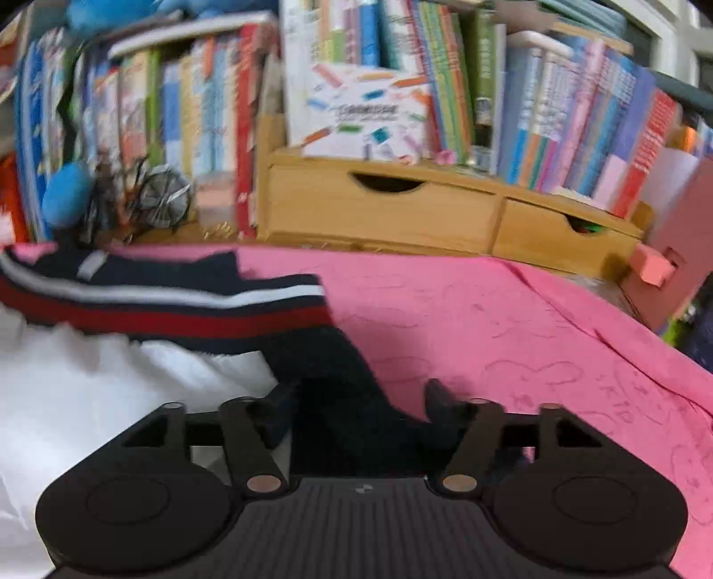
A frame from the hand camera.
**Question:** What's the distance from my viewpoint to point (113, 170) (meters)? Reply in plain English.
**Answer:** Relative to the camera, point (113, 170) sits at a depth of 0.289 meters.

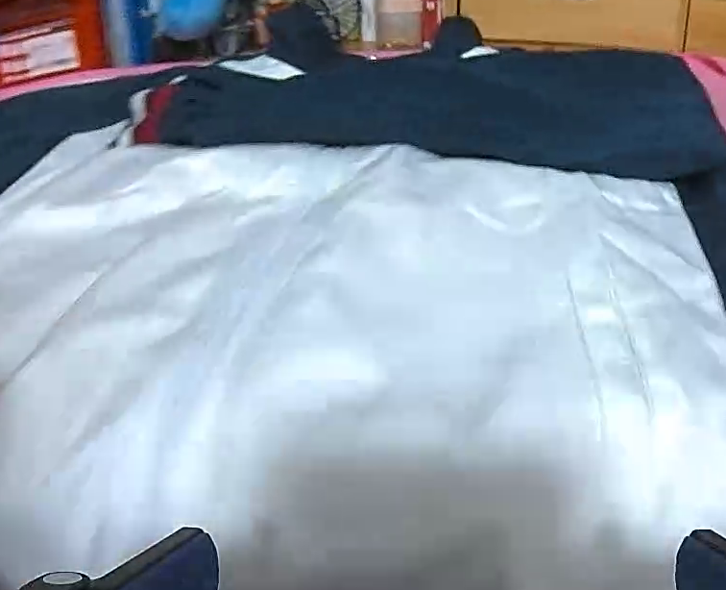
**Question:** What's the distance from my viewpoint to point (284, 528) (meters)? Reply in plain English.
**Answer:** Relative to the camera, point (284, 528) sits at a depth of 0.203 meters.

